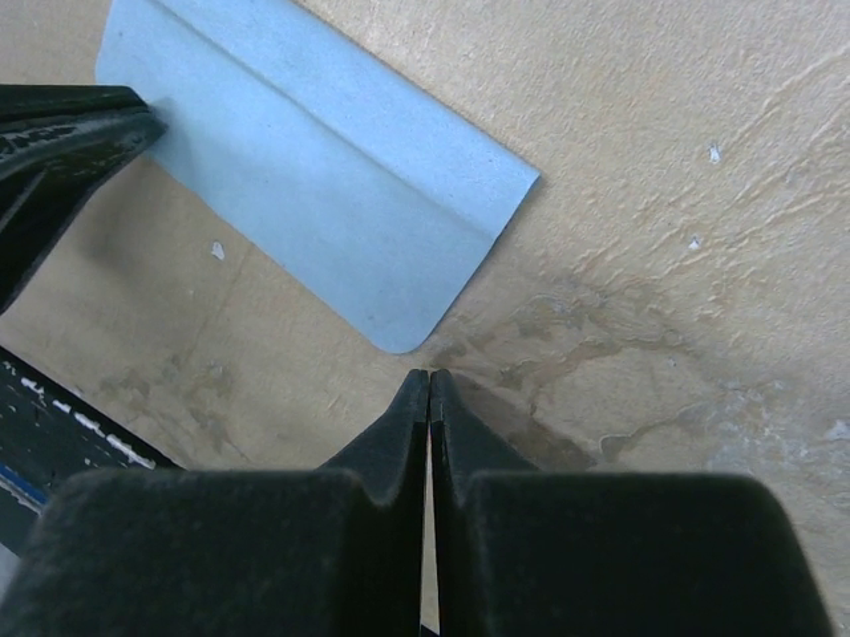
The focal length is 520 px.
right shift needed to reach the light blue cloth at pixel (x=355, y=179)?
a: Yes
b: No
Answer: b: No
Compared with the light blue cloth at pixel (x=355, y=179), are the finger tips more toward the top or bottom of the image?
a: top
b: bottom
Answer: b: bottom
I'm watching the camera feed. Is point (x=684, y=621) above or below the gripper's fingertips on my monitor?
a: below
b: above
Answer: a: below
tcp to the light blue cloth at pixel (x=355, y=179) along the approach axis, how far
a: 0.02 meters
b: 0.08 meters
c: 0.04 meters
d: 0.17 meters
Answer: c: 0.04 meters
